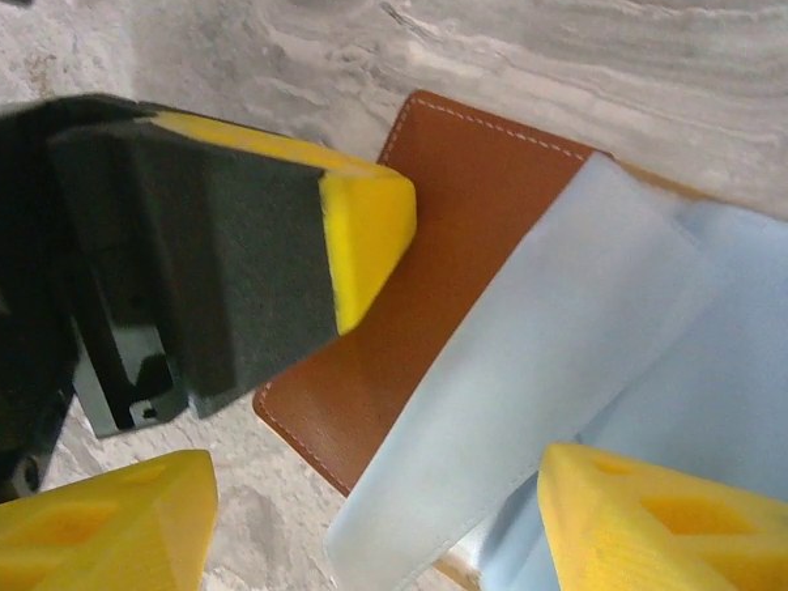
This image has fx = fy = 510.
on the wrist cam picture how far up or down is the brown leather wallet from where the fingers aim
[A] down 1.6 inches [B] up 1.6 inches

B

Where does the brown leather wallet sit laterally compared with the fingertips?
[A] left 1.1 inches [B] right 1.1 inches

B

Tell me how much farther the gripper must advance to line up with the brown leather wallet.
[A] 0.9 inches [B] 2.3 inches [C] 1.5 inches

B

